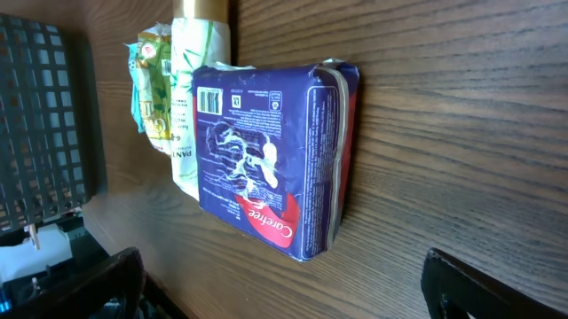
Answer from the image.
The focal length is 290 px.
(1) how far from the small barcode at (209, 94) are the gripper tips right now
a: 1.01 metres b: 0.28 metres c: 0.53 metres d: 0.15 metres
Solution: d
(2) My fingers vs the green packet at (154, 39): how far apart, left to right?
a: 0.12 metres right b: 0.12 metres left
Solution: b
(3) For a straight-on approach to the purple packet at (275, 114), what lateral and vertical repositioning does the gripper need first?
a: 0.00 metres left, then 0.02 metres down b: 0.00 metres left, then 0.02 metres up
Solution: b
(4) Going by the picture from the wrist, should the gripper shift up or shift down to point at the green packet at (154, 39)?
a: down b: up
Solution: b
(5) Estimate the distance between the camera and the green packet at (154, 39).
a: 0.49 metres b: 0.27 metres
Solution: b
